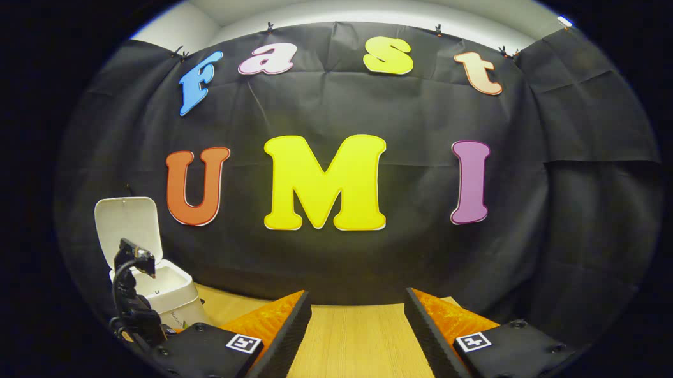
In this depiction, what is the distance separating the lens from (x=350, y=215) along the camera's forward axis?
2.107 ft

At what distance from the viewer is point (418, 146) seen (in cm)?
64.4

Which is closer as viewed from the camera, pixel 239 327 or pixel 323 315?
pixel 239 327

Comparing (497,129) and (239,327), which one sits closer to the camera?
(239,327)

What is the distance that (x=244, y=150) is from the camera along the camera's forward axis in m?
0.66

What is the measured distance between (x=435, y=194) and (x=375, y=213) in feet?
0.74

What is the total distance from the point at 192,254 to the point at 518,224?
141.6cm

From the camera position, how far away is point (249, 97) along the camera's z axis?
2.217ft

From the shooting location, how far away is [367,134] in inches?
25.70

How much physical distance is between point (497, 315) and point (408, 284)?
69.0cm

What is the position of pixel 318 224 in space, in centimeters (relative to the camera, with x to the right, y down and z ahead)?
(-6.0, 12.6, 64.0)

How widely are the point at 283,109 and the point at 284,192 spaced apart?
1.094 feet

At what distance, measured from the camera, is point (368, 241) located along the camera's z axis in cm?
64.1

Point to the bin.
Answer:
[168,294]

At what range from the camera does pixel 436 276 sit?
2.111ft

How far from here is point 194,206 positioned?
66.2 cm

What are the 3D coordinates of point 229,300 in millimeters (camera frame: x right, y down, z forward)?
(-474, 519, 653)
